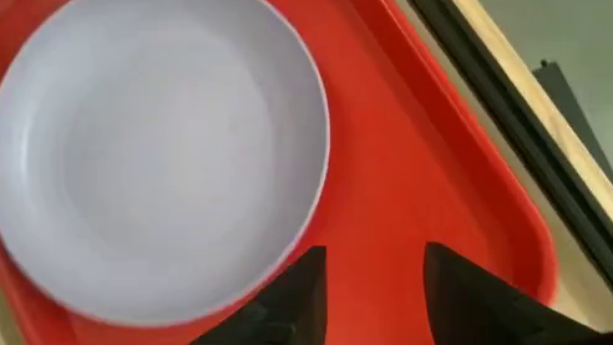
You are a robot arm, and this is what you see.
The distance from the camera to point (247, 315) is 67 millimeters.
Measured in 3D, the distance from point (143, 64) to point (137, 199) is 107 millimeters.
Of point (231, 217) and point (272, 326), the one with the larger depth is point (231, 217).
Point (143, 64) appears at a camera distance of 330 millimeters.
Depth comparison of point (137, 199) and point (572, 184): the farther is point (137, 199).
